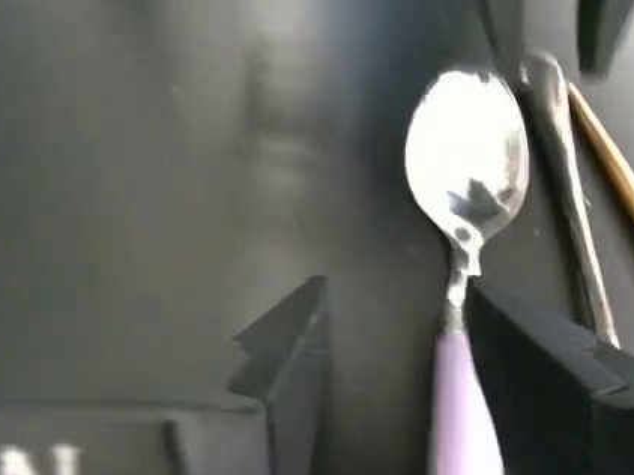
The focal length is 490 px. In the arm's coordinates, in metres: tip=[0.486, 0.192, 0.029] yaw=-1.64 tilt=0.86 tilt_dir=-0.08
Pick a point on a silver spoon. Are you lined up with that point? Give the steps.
Silver spoon: at (466, 146)
Where the gripper would land if lowered straight down: (403, 333)
Gap right in the picture: about 0.020 m
Gap up in the picture: about 0.055 m
Picture right, in the arm's axes = (cos(yaw), sin(yaw)) = (cos(-1.64), sin(-1.64)) = (-0.069, -0.998)
Picture up, in the arm's axes = (-sin(yaw), cos(yaw)) = (0.998, -0.069)
Move = gap right * picture right + gap up * picture up = 0.020 * (-0.069, -0.998) + 0.055 * (0.998, -0.069) = (0.054, -0.024) m
Goal = tip + move = (0.486, 0.192) + (0.054, -0.024) = (0.540, 0.168) m
Length of the move = sqrt(0.054^2 + (-0.024)^2) = 0.059 m
Lined up (within 0.02 m)? 0.059 >= 0.02, so no
